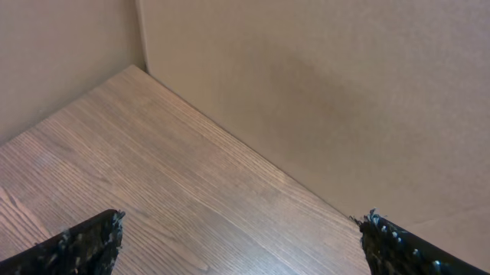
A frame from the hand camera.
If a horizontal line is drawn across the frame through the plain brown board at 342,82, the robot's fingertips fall below it.
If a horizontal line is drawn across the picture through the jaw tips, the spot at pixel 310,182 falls above it.
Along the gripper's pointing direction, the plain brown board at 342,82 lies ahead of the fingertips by 278 mm.
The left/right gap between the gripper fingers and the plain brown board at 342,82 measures 136 mm right.
